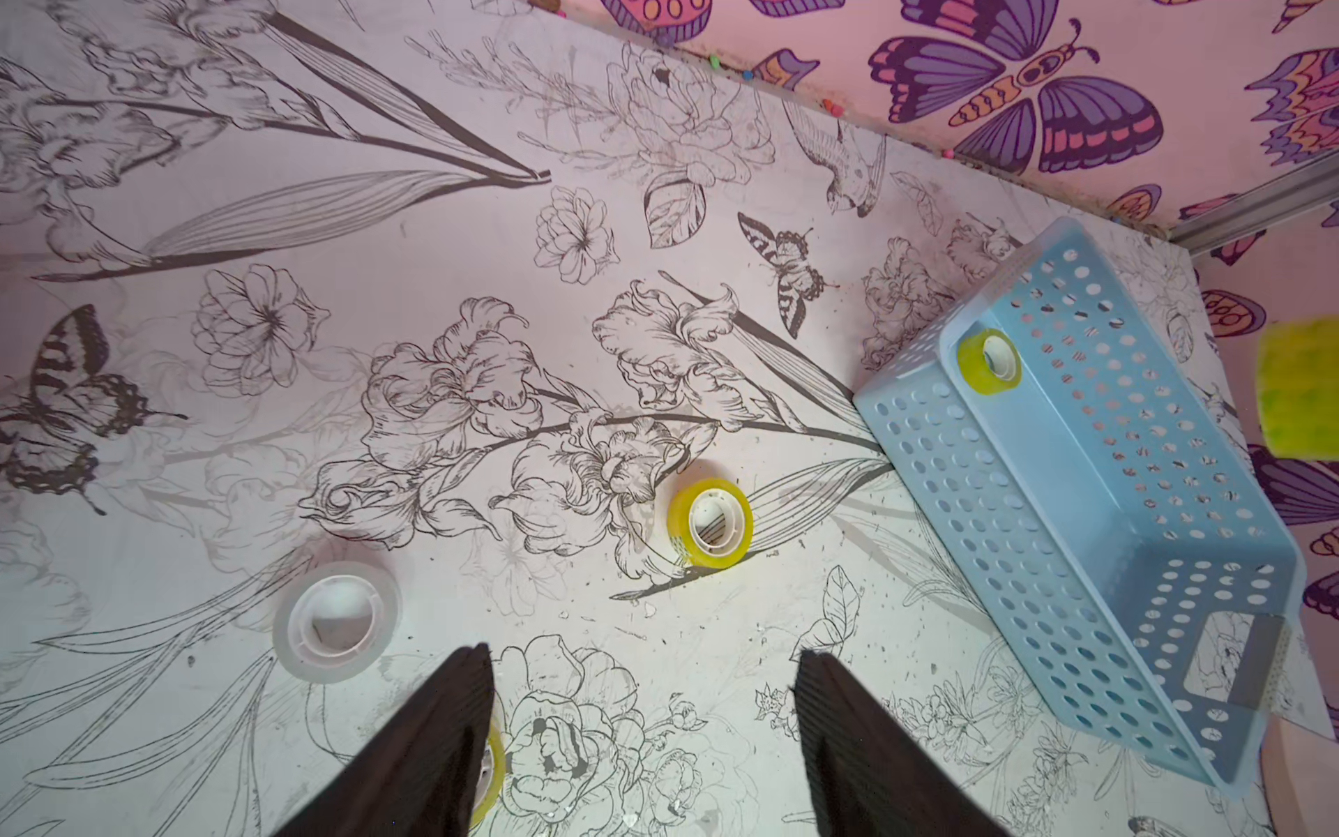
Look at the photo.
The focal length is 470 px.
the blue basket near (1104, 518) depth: 40 centimeters.
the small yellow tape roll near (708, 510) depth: 29 centimeters.
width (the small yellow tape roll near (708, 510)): 5 centimeters.
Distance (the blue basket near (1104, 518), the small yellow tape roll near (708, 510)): 37 centimeters.
